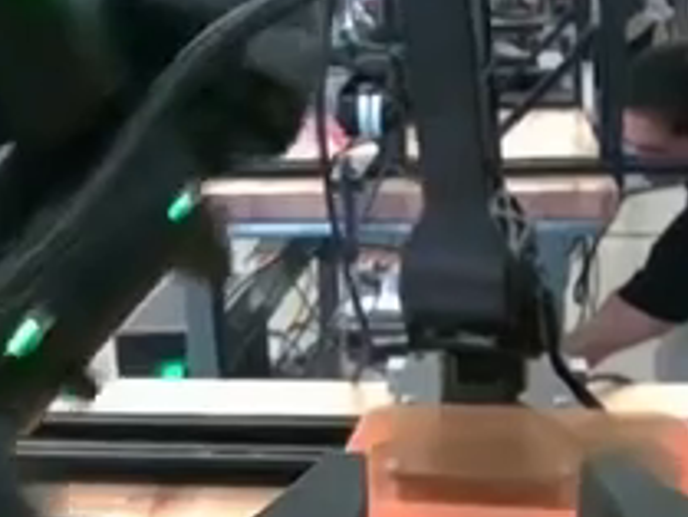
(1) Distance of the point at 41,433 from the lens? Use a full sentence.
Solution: By my estimate, the point at 41,433 is 75.3 centimetres from the camera.
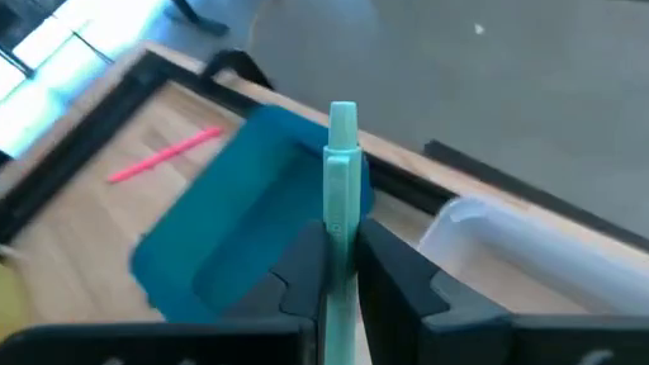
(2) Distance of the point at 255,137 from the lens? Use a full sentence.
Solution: By my estimate, the point at 255,137 is 38.1 centimetres from the camera.
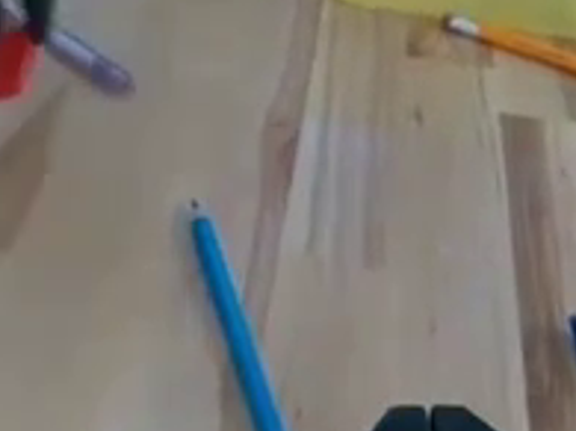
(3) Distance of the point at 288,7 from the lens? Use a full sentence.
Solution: By my estimate, the point at 288,7 is 49.5 centimetres from the camera.
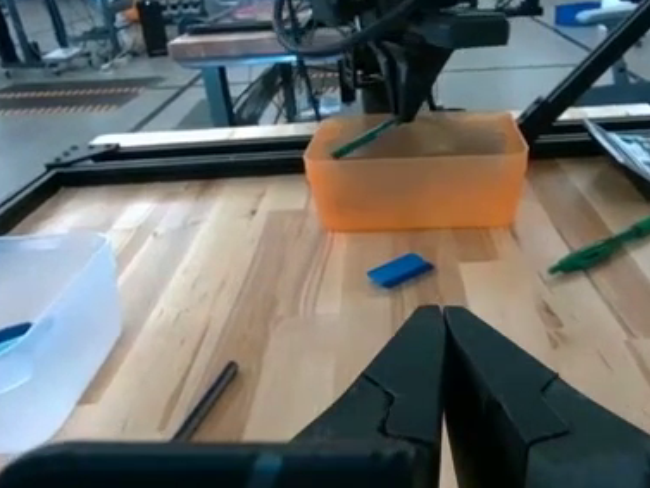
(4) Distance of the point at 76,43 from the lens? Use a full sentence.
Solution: By my estimate, the point at 76,43 is 530.2 centimetres from the camera.
